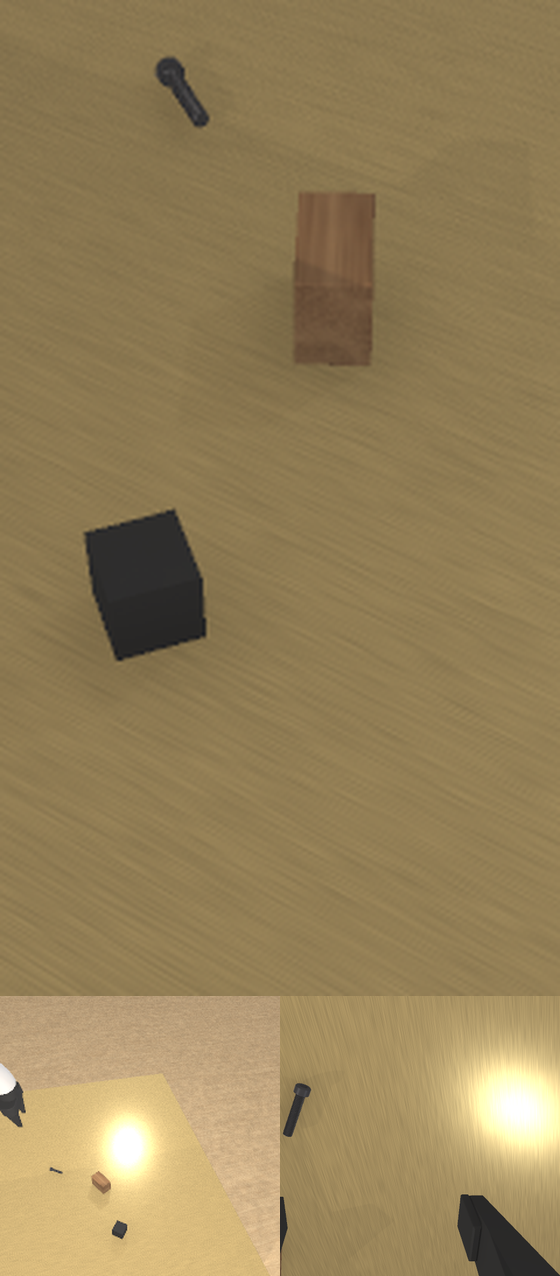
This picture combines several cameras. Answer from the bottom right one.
### Exercise: find the lateral displacement from the fingertips to the bolt.
a) left 2.8 inches
b) right 2.8 inches
a) left 2.8 inches

### By how much should the gripper move forward to bring its tips level with the bolt?
a) 18.2 inches
b) 9.8 inches
b) 9.8 inches

